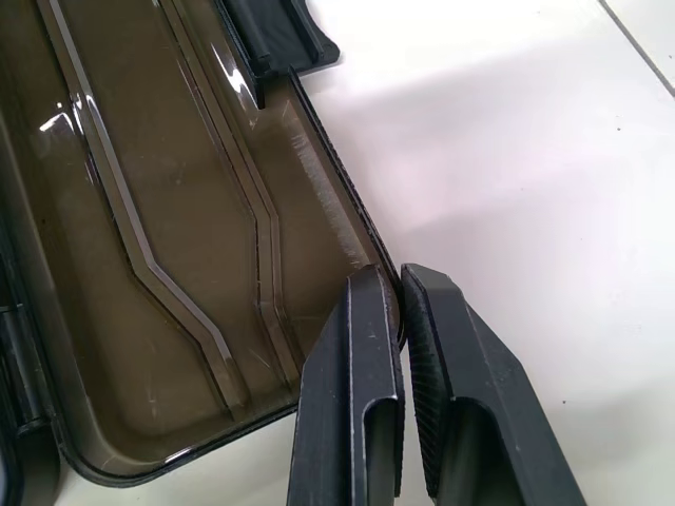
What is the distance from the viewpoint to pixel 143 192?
4.23 inches

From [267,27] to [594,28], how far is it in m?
0.133

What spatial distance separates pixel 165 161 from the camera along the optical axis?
0.110m

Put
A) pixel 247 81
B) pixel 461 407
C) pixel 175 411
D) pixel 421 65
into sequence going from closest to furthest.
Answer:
1. pixel 461 407
2. pixel 175 411
3. pixel 247 81
4. pixel 421 65

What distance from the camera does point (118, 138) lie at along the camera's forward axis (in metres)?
0.112

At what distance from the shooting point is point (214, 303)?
0.327 ft

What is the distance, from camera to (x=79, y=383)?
94 mm

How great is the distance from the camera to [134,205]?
106 millimetres

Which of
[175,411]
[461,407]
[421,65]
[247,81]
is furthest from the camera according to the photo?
[421,65]

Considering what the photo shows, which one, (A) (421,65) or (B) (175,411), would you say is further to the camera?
(A) (421,65)

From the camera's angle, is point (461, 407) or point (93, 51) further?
point (93, 51)

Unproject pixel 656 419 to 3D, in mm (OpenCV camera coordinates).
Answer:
(92, 47, 116)

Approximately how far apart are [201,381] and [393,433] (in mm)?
50

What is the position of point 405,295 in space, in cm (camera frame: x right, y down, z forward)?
(1.6, 0.9, 8.9)

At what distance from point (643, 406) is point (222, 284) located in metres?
0.122

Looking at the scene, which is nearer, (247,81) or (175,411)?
(175,411)

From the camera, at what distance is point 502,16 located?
16.1cm

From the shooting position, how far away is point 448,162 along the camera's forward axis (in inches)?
5.38

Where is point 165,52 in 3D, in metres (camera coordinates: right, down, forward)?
(-0.049, -0.059, 0.121)

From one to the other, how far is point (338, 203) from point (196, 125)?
0.146ft

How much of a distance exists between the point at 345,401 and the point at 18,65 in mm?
131

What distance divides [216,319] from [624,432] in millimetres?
115

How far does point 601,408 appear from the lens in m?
0.116
